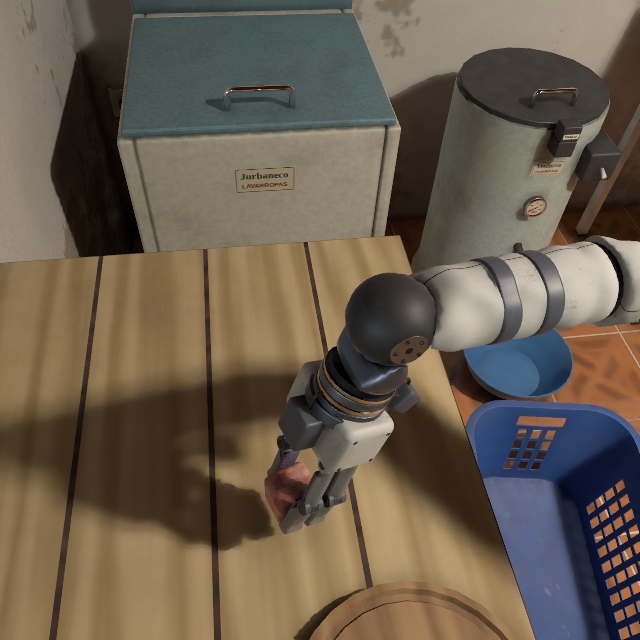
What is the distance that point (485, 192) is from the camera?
1.53 m

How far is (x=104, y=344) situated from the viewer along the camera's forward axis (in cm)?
78.1

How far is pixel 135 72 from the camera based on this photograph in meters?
1.20

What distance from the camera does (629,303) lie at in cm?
47.5

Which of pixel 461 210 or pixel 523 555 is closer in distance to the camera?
pixel 523 555

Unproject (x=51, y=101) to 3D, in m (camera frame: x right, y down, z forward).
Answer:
(-0.572, -0.466, 1.295)

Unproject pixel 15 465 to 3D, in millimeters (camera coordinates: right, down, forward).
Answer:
(-335, 160, 669)

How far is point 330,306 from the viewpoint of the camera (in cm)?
83.8

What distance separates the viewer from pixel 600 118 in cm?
140.6

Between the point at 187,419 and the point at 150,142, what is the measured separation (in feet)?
1.93

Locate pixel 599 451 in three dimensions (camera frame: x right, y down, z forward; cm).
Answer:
(65.3, 30.7, 141.9)

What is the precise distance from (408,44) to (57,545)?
1562mm

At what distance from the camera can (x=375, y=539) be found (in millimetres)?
631

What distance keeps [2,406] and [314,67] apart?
2.897ft

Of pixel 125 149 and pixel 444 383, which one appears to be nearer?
pixel 444 383

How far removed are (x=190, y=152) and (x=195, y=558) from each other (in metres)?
0.75

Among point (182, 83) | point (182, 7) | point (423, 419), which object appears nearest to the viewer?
point (423, 419)

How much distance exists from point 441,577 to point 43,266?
667mm

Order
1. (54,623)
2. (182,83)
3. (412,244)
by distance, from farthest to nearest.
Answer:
(412,244), (182,83), (54,623)

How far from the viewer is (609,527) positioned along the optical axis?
1.48 metres

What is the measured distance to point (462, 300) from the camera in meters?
0.43

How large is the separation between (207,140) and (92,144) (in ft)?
2.30

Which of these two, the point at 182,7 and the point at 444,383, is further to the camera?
the point at 182,7
